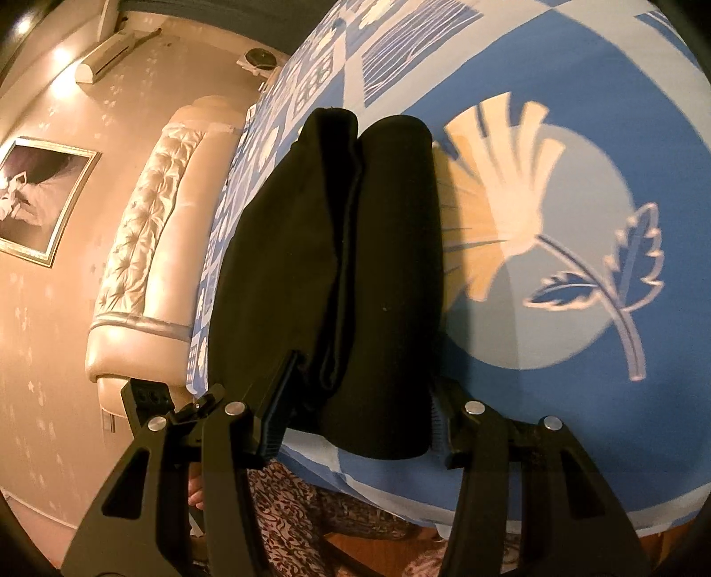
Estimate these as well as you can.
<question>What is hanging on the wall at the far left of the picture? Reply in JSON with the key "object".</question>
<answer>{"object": "framed picture"}</answer>
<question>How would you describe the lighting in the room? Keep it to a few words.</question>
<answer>Warm, dim indoor lighting.</answer>
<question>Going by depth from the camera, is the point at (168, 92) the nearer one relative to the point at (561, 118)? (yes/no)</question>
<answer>No</answer>
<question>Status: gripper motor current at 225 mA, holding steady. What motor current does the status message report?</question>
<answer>The reported gripper motor current is 225 mA.</answer>
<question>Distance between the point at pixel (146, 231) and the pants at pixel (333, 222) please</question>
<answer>Around 146.4 cm</answer>
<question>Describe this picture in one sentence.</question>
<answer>A two-fingered gripper is at a folded dark piece of clothing lying on a blue floral-patterned cloth, with a cream tufted piece of furniture and a framed picture on the wall in the background.</answer>
